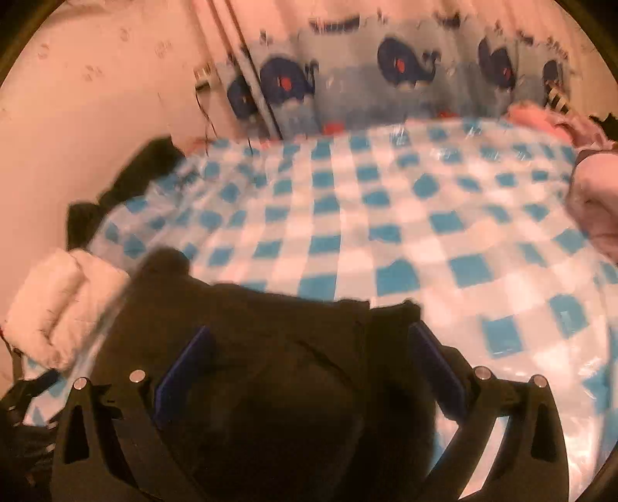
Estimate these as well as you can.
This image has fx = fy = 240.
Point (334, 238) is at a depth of 41.7 cm.
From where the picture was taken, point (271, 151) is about 72.5 cm away.
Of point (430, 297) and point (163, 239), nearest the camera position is point (430, 297).
